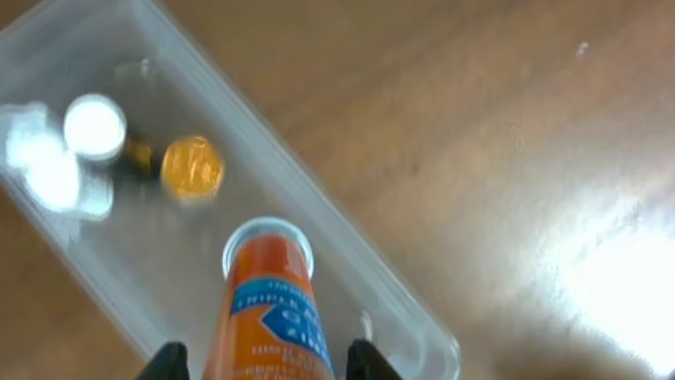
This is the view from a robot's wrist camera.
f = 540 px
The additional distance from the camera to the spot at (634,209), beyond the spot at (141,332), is 9 cm.
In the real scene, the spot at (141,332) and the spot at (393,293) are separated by 19 cm, point to point.
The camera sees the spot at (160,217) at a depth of 38 cm.
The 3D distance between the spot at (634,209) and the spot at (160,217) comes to 37 cm.
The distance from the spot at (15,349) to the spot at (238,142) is 22 cm.
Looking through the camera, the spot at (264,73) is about 41 cm away.
